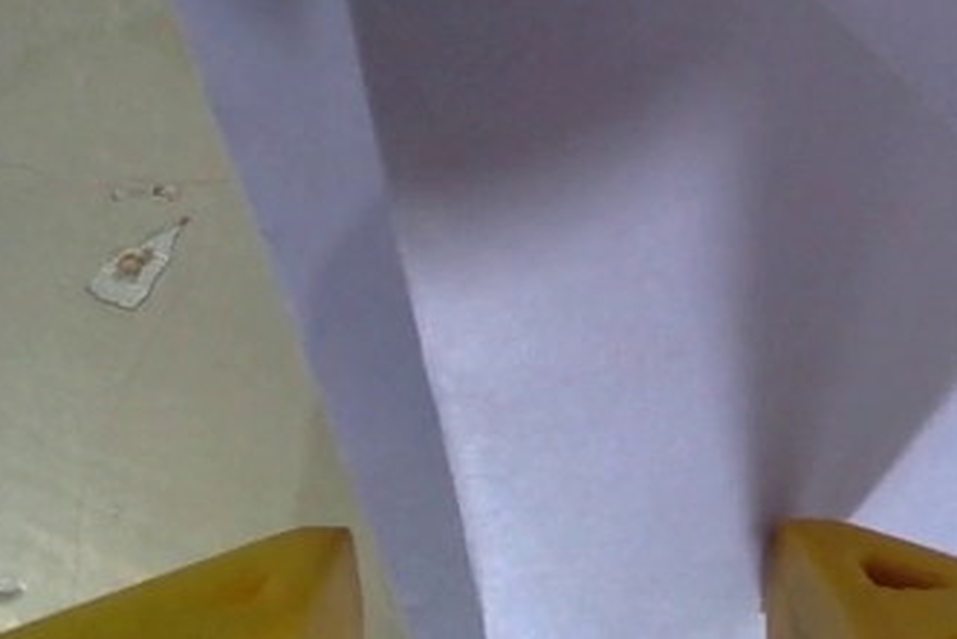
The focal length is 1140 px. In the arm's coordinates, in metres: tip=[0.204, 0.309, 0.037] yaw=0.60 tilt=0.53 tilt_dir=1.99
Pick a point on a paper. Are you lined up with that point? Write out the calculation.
Paper: at (646, 270)
Going straight down, the gripper lands at: (556, 568)
Offset right in the image ≈ 0.007 m
Offset up in the image ≈ 0.027 m
Image right, in the arm's axes = (cos(yaw), sin(yaw)) = (cos(0.60), sin(0.60)) = (0.825, 0.565)
Image up, in the arm's axes = (-sin(yaw), cos(yaw)) = (-0.565, 0.825)
Move = offset right × image right + offset up × image up = 0.007 × (0.825, 0.565) + 0.027 × (-0.565, 0.825) = (-0.009, 0.026) m
New position = tip + move = (0.204, 0.309) + (-0.009, 0.026) = (0.195, 0.335) m
Length of the move = √((-0.009)² + 0.026²) = 0.028 m
Lined up (within 0.02 m)? 0.028 ≥ 0.02, so no
